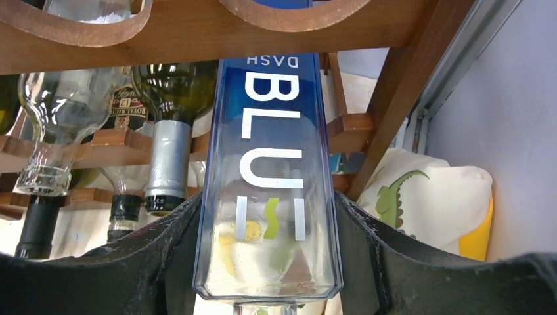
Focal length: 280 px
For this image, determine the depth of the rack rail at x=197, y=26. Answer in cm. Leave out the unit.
13.1
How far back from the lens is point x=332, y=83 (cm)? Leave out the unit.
38.9
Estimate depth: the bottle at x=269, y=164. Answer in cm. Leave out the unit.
12.9
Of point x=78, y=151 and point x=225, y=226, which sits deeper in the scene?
point x=78, y=151
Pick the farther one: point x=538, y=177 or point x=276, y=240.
point x=538, y=177
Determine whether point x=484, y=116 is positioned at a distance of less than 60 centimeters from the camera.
Yep
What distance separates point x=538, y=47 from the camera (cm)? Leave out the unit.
23.8
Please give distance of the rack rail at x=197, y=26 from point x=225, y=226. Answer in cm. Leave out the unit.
9.2
